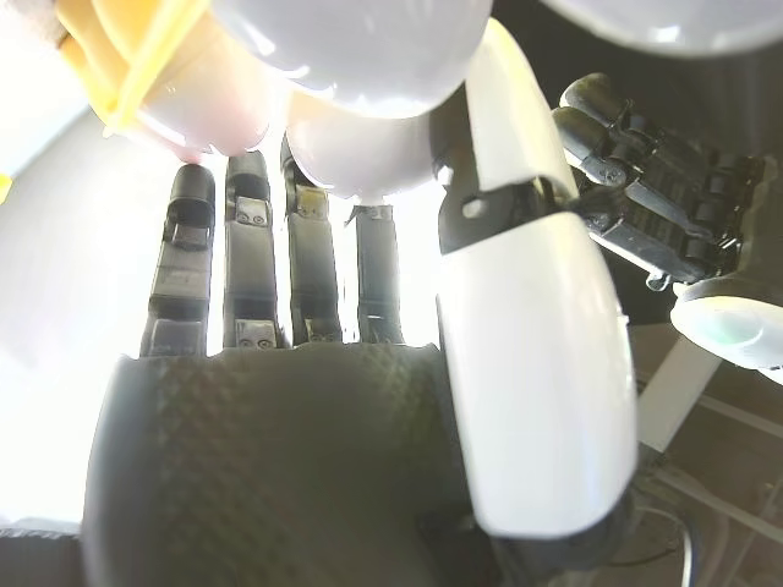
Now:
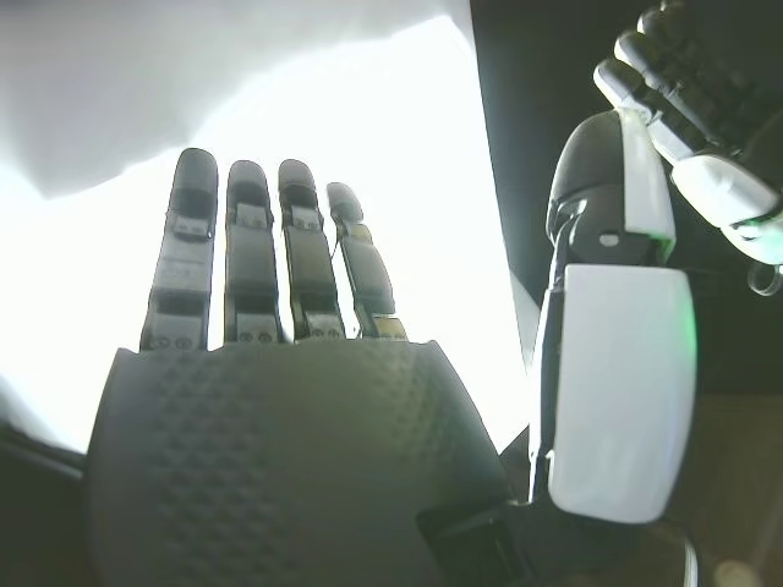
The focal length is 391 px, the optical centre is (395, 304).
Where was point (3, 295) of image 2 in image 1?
[61, 453]
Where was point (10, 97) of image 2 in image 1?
out of view
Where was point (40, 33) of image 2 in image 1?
out of view
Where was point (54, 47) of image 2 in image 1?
[4, 265]
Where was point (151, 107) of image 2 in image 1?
[104, 275]
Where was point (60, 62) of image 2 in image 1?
[15, 275]
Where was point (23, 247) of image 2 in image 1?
[59, 418]
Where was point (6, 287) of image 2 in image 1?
[61, 448]
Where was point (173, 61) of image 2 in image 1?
[104, 228]
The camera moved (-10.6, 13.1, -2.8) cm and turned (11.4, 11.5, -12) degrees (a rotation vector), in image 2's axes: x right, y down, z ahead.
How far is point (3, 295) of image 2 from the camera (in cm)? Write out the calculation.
Match in image 1: (61, 453)
Lens distortion: too large to triangulate
Estimated depth ≈ 27.5 cm
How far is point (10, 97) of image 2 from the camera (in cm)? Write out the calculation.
Match in image 1: out of view, so can't triangulate
Estimated depth ≈ 24.6 cm
